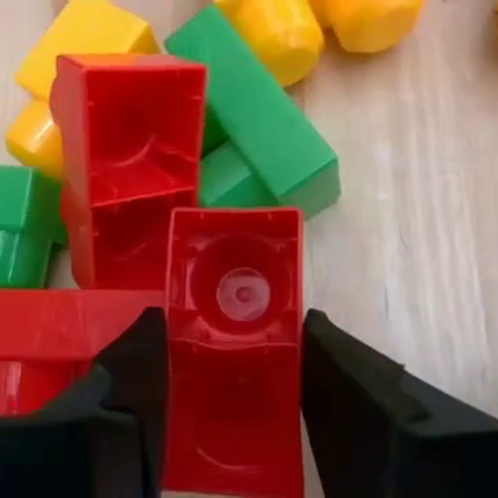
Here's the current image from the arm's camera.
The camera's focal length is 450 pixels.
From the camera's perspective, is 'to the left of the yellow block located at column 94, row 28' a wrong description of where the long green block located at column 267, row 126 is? Yes
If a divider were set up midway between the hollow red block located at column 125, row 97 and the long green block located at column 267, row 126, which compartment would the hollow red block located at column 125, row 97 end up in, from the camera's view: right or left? Left
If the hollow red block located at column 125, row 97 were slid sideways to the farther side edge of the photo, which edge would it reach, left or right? Right
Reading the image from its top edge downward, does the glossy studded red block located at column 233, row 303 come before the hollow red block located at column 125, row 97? No
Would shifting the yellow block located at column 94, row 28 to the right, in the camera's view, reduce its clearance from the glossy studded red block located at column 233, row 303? Yes
